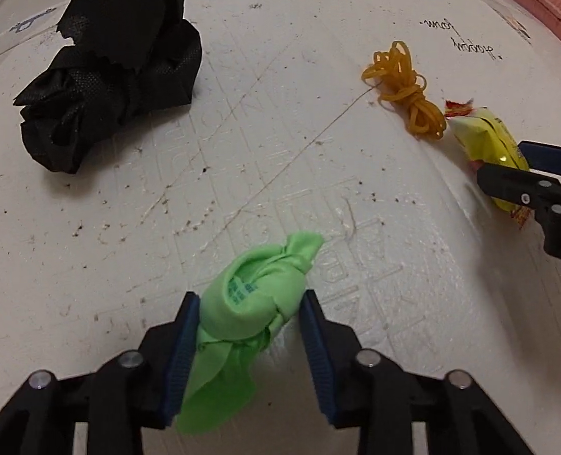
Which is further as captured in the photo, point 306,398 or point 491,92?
point 491,92

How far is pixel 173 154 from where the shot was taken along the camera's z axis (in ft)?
0.504

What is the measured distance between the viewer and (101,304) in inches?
4.64

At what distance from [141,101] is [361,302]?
0.471 feet

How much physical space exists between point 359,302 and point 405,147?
95 millimetres

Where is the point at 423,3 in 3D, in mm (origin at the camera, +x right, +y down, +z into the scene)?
(184, -271, 282)

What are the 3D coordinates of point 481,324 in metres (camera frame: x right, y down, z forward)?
(0.102, 0.048, 0.128)

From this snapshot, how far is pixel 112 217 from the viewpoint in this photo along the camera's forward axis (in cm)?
13.6

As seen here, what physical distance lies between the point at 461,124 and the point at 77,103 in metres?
0.199

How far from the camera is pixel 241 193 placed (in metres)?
0.146

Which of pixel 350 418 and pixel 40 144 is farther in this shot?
pixel 40 144

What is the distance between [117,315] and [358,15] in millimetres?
300

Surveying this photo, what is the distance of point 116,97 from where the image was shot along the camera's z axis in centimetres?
12.1

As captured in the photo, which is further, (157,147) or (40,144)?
(157,147)

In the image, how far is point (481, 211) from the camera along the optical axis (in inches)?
6.14

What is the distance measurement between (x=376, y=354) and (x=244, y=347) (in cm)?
4.7

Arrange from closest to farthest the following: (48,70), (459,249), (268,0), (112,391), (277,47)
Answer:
(112,391) < (48,70) < (459,249) < (277,47) < (268,0)

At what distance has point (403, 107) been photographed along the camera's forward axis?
0.587 feet

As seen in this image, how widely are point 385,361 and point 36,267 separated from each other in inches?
6.16

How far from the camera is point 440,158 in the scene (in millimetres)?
168

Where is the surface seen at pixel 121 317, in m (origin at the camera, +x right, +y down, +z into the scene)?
(-0.067, 0.039, 0.117)

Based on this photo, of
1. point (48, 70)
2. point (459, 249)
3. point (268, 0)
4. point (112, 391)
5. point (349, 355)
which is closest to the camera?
point (112, 391)

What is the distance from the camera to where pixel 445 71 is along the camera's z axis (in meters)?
0.218
